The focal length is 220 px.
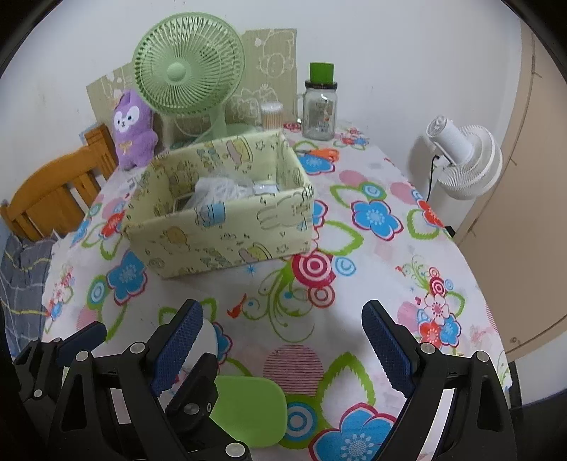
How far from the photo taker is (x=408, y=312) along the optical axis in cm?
20.9

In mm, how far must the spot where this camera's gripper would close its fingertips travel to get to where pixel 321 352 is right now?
102

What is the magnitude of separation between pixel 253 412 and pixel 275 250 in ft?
0.562

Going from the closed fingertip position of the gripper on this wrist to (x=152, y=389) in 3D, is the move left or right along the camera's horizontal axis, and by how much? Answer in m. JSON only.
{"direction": "left", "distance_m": 0.045}

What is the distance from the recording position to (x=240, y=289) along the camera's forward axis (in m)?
0.240

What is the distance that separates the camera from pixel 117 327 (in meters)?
0.205

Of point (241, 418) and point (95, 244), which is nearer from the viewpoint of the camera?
point (241, 418)

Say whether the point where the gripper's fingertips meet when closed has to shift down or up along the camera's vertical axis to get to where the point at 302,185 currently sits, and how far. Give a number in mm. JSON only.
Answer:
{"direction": "up", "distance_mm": 91}

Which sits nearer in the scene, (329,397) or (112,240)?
(329,397)

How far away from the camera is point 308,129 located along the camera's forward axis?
0.452 meters

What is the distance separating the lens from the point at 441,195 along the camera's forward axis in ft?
2.886

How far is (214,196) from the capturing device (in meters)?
0.272

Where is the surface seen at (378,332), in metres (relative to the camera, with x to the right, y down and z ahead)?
(0.045, 0.042, 0.089)

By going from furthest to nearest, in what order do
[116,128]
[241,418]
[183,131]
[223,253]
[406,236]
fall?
[183,131] > [116,128] > [406,236] > [223,253] > [241,418]

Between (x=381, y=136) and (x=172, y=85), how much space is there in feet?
2.099

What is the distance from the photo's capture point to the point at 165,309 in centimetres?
22.4

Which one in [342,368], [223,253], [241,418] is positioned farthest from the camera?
[223,253]

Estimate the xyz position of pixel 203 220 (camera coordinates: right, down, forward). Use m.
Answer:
(-0.069, -0.020, 0.184)

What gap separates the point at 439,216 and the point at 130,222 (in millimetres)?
1368

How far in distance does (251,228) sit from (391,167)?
349mm

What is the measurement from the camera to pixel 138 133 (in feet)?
1.310

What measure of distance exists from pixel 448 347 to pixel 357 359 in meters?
0.116

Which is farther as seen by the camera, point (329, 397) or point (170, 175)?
point (170, 175)

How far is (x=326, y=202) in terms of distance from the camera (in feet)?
1.070

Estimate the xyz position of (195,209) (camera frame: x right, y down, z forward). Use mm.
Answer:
(-76, -29, 180)

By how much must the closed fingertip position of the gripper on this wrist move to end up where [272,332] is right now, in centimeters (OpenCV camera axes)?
(-1.1, 5.4, 7.9)

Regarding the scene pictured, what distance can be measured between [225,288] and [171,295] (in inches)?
2.81
